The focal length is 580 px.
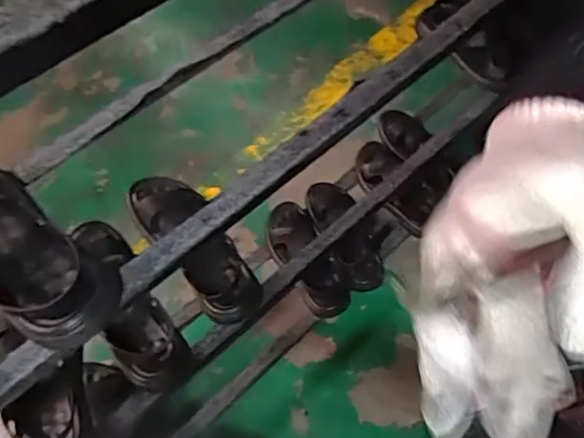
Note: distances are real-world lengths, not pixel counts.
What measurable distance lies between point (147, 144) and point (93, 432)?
1.062m

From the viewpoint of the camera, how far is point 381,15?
218.6 centimetres

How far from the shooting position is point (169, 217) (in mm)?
922

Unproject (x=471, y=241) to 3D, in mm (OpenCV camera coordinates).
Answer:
(65, 8, 204)

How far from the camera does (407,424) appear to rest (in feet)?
3.985

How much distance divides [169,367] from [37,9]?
1.989ft

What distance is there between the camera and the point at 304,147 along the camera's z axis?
0.673 metres

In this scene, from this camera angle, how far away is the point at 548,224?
20.5 cm

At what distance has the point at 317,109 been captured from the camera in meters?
1.758

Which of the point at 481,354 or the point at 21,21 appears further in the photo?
the point at 21,21

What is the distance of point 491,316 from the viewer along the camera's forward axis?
18.7 cm

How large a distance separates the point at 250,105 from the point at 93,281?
1365mm

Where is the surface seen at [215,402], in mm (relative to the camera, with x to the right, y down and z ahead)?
(-148, 362, 1146)

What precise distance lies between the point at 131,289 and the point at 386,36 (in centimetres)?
160.9

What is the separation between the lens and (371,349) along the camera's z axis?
1314 mm

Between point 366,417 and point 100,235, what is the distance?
0.681m

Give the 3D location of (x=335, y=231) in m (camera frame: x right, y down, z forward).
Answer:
(0.074, 0.021, 0.975)

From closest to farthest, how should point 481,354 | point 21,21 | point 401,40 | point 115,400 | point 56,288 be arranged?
1. point 481,354
2. point 21,21
3. point 56,288
4. point 115,400
5. point 401,40

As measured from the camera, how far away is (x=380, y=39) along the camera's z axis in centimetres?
196.0

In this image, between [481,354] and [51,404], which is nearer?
[481,354]

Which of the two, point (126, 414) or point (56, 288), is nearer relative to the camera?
point (56, 288)

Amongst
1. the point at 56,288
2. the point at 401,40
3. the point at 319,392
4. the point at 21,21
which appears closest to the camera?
the point at 21,21

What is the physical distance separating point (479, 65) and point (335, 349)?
0.684 metres
